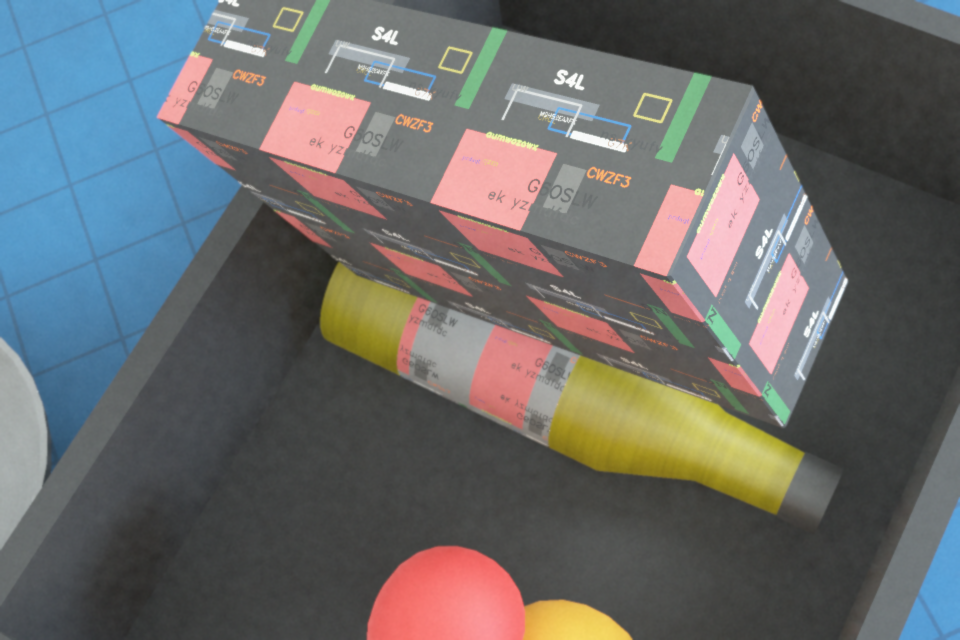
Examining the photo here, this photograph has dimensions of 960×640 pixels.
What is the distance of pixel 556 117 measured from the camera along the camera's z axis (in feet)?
1.372

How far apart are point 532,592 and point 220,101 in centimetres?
25.8

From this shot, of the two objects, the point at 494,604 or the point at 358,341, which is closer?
the point at 494,604

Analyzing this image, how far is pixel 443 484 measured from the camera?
0.631m

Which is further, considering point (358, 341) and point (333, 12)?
point (358, 341)

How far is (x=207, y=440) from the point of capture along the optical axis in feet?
2.001

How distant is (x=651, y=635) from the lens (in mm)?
595

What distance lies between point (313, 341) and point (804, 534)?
9.56 inches

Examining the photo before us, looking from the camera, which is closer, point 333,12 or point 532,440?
point 333,12

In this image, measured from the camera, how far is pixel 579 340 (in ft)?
1.718

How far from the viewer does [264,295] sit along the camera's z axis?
0.601 m

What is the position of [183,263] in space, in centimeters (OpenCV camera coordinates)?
(-14.7, -2.8, 69.2)

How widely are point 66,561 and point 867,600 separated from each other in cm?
30.3

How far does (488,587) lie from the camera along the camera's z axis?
1.621ft

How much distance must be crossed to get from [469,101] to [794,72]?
0.250 metres

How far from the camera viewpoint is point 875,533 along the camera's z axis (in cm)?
60.2

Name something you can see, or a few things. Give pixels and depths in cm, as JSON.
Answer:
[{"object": "box", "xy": [527, 187], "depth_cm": 41.3}]

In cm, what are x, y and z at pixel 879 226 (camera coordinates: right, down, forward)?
(18.9, -4.4, 65.9)
